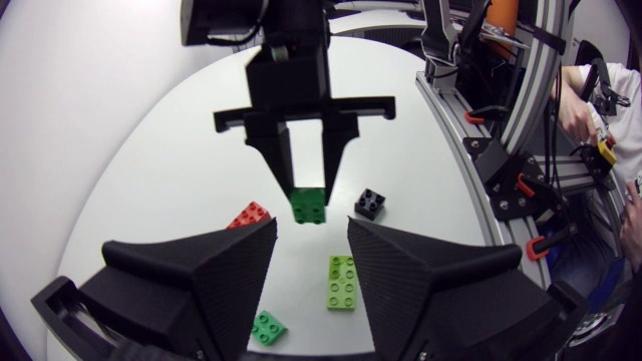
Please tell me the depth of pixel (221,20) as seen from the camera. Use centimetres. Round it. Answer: 12
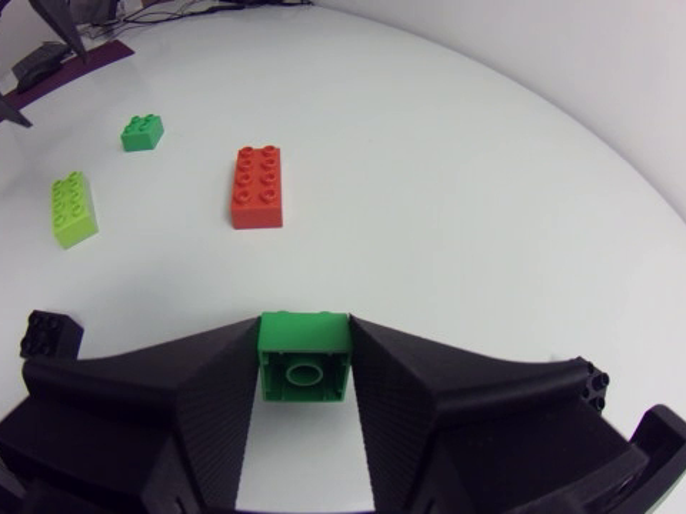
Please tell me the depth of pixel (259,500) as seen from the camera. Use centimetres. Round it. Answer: 11
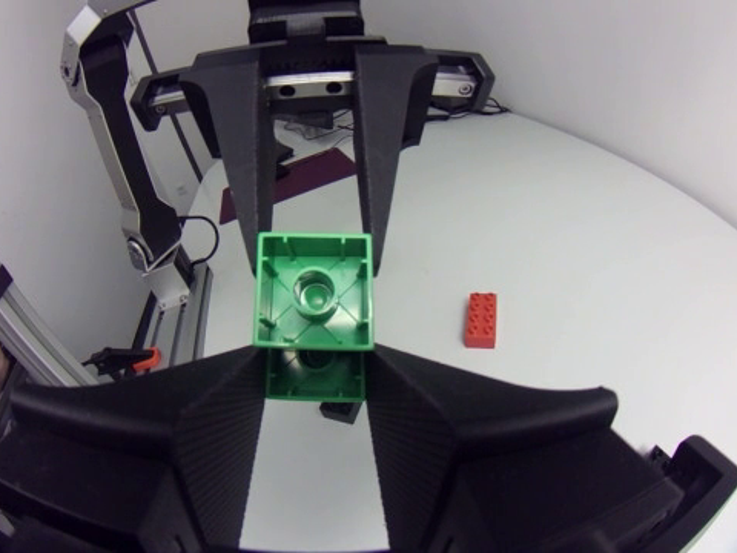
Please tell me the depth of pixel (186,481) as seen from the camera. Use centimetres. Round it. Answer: 4
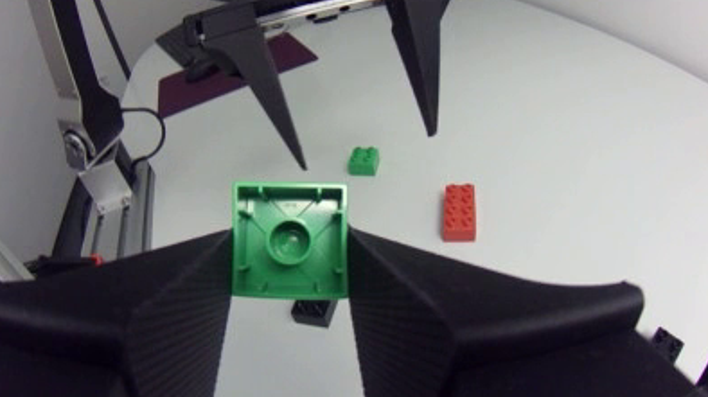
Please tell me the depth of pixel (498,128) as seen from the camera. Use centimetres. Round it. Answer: 51
